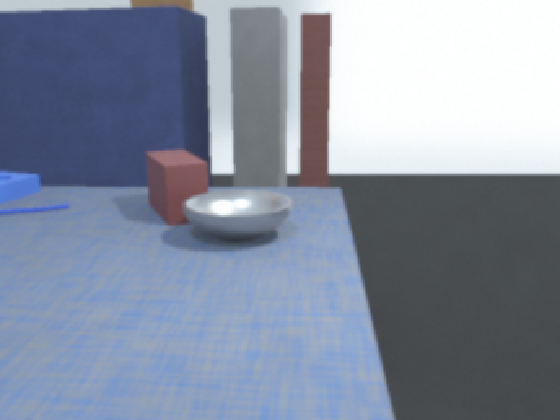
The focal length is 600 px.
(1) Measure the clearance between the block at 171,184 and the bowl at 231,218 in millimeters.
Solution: 10
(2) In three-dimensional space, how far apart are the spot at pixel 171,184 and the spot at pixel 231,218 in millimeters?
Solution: 98
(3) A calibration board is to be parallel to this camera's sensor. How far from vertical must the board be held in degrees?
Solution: 14
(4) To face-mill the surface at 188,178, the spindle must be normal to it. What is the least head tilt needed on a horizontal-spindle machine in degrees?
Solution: 0
